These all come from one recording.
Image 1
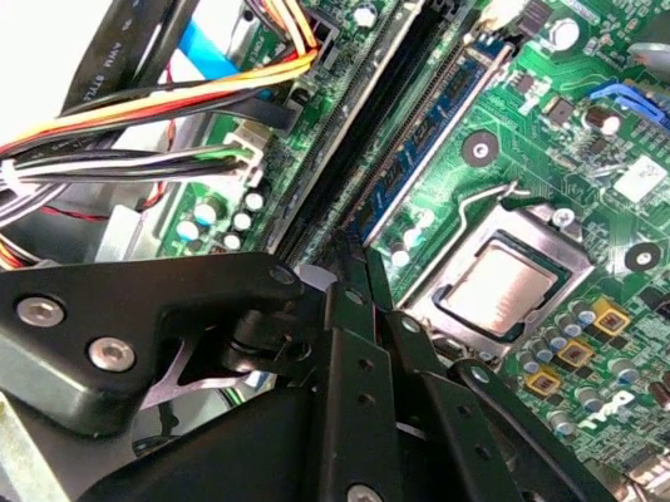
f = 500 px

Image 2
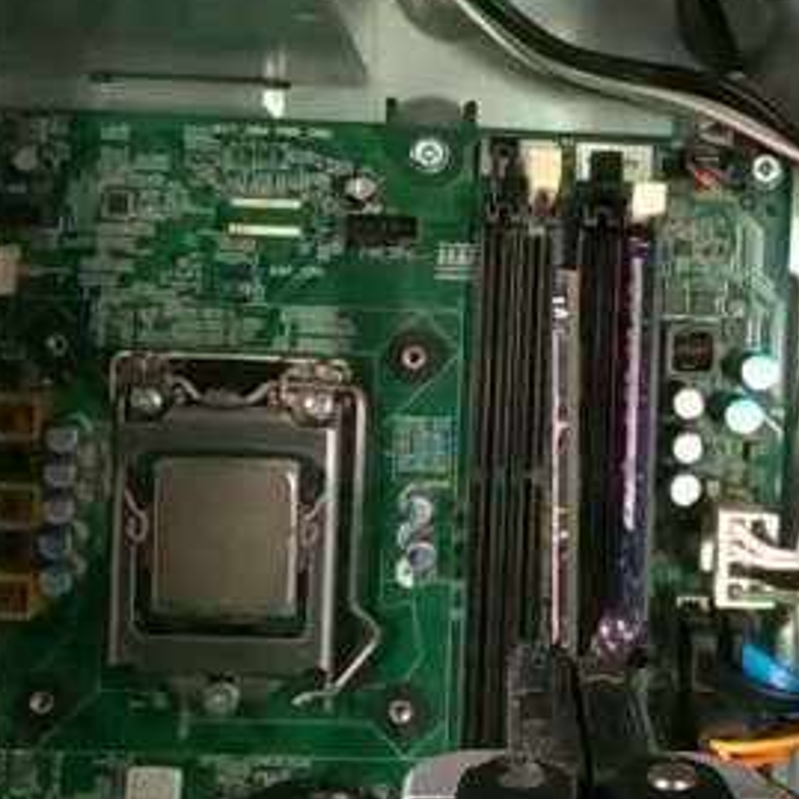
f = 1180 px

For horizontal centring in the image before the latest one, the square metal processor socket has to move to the left.
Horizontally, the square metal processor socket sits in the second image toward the left.
